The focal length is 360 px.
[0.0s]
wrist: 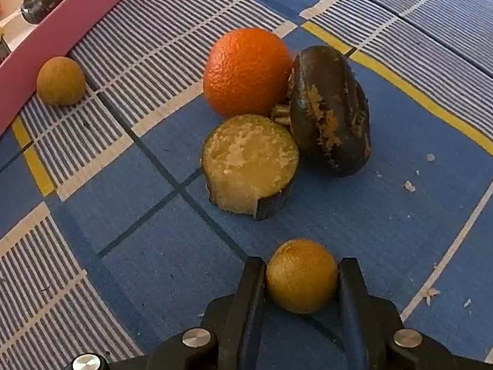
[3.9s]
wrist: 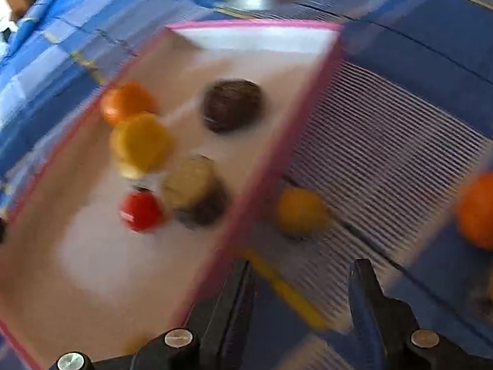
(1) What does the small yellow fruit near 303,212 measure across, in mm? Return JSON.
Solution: {"estimate_mm": 28}
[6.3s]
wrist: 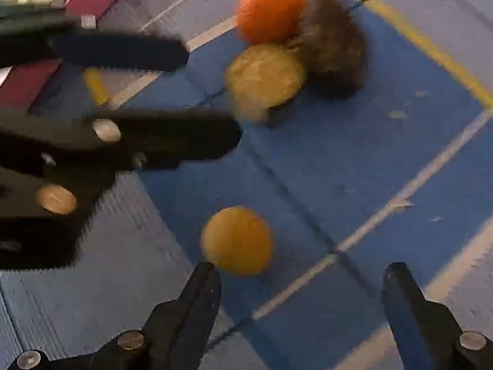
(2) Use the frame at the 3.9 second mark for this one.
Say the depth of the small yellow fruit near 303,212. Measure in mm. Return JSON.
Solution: {"estimate_mm": 182}
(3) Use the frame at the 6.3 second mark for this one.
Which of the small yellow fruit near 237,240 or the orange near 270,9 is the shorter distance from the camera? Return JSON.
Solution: {"estimate": "small yellow fruit"}
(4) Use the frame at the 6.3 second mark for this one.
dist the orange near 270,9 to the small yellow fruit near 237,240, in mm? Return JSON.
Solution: {"estimate_mm": 105}
